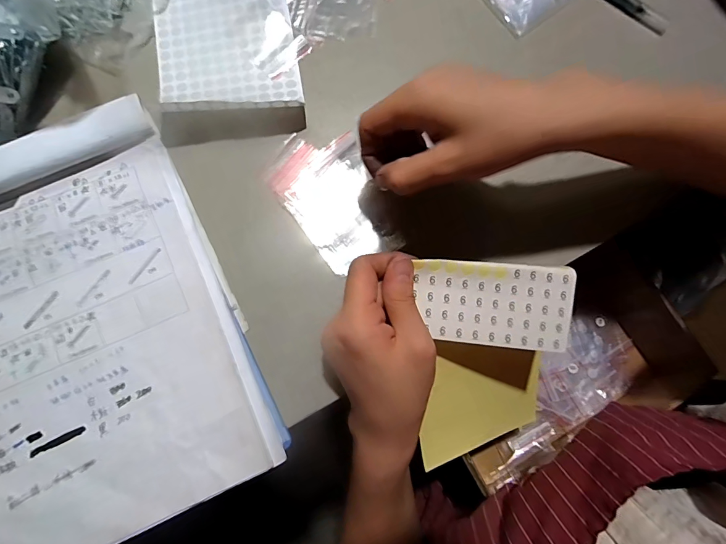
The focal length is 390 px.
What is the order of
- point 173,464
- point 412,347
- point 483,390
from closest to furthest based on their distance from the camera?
point 412,347, point 173,464, point 483,390

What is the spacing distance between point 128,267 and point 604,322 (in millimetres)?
484

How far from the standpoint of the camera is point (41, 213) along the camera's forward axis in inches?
12.21

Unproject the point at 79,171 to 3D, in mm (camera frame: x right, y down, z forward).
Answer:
(-233, -83, 318)

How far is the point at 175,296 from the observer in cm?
30.3

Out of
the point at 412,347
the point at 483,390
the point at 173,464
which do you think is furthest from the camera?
the point at 483,390

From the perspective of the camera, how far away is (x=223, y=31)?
14.02 inches

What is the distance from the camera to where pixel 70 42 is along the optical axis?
34.8 centimetres

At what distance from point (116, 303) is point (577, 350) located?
1.482ft

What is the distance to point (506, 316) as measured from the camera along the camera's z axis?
284mm

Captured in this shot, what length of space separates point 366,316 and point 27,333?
266mm

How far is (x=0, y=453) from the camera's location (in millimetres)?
281

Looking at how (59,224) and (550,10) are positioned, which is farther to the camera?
(550,10)

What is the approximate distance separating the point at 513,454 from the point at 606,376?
13.4 centimetres

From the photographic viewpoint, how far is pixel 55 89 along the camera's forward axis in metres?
0.347

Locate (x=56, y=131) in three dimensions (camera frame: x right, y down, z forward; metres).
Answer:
(-0.243, -0.112, 0.307)

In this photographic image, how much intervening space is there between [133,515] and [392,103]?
1.097 feet

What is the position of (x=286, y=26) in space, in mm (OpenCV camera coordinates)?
(-70, -223, 352)

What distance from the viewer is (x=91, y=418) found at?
0.947ft

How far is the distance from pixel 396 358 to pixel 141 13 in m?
0.389

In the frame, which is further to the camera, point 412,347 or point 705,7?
point 705,7

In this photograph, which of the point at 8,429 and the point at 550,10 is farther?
the point at 550,10

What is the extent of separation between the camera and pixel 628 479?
0.222 meters
